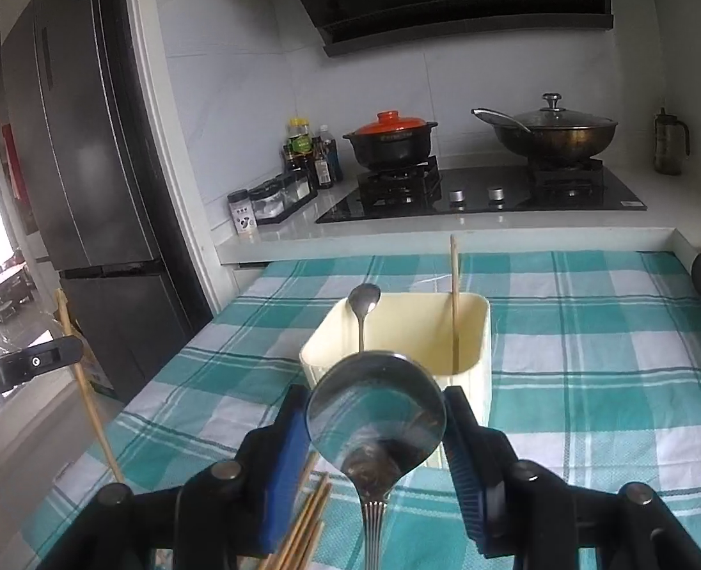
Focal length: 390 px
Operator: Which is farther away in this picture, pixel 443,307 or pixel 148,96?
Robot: pixel 148,96
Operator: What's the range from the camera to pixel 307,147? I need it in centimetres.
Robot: 121.6cm
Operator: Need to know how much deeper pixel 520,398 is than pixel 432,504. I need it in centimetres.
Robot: 8.5cm
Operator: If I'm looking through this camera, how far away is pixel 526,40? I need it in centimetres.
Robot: 92.8cm
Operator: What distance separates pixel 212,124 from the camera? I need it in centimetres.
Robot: 92.6cm
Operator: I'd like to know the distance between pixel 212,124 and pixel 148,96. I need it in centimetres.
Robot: 21.4cm
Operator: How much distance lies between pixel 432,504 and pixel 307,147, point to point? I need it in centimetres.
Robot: 113.1cm
